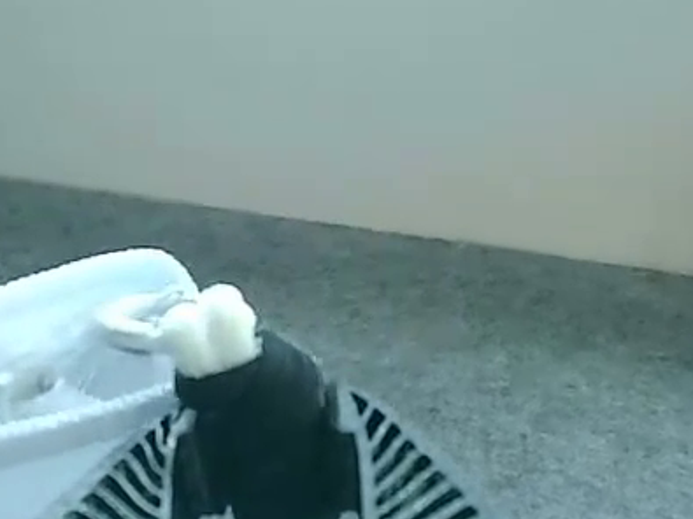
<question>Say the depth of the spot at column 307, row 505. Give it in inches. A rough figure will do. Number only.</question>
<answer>5</answer>
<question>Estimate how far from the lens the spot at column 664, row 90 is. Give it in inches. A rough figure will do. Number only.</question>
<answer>23</answer>
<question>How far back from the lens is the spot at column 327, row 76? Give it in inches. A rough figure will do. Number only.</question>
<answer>23</answer>
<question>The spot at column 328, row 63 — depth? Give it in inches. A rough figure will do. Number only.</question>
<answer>22</answer>
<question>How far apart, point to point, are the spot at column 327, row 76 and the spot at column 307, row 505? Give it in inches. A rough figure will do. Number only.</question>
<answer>19</answer>
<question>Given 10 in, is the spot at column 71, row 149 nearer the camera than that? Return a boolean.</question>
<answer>False</answer>
